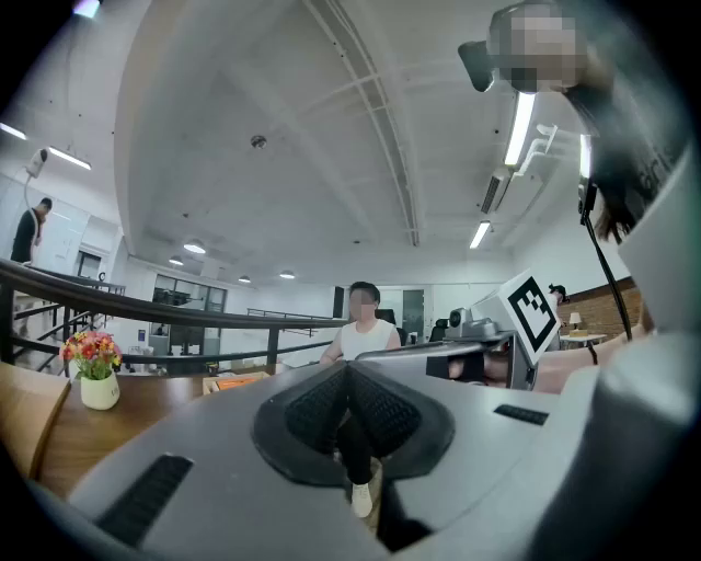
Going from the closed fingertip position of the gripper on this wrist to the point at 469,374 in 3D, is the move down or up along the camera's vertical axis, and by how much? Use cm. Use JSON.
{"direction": "down", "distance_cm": 2.3}

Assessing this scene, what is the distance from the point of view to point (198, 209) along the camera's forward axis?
2.744m

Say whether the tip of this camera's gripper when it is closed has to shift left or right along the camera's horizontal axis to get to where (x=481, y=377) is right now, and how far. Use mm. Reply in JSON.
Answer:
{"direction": "right", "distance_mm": 100}

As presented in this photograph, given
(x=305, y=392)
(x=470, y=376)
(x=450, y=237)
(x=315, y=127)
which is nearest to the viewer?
(x=305, y=392)

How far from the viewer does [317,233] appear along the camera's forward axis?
3.822 m

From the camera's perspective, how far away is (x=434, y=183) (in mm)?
2068

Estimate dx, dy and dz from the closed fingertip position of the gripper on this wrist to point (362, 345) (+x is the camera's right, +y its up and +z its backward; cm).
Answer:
(6.5, -27.4, -68.2)

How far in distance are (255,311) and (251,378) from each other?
5.979 metres

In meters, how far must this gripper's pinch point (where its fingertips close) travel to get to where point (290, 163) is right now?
2.658

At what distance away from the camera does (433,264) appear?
146.57 inches

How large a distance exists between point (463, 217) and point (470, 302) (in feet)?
6.266

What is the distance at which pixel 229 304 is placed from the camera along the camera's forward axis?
5.291 metres

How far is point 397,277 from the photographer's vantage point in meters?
4.028

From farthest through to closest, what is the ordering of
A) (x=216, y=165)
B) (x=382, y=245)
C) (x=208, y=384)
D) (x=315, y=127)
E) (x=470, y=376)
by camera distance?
(x=382, y=245)
(x=216, y=165)
(x=315, y=127)
(x=208, y=384)
(x=470, y=376)

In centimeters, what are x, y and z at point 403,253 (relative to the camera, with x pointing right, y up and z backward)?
(142.7, 67.6, -406.0)

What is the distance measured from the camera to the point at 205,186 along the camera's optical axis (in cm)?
222.3

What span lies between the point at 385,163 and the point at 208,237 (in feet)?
15.451

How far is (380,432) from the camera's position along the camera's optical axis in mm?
68

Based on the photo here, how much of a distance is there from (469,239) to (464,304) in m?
1.516

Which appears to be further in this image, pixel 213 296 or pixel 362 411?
pixel 213 296

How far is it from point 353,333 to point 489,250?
13.845 ft

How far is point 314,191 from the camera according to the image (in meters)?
2.525

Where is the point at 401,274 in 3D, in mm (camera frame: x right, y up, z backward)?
(1340, 143, -3999)

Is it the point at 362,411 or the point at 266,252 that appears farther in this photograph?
the point at 266,252

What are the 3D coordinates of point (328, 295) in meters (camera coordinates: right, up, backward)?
(-0.605, -0.472, -5.122)

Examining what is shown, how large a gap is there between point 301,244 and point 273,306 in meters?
2.596
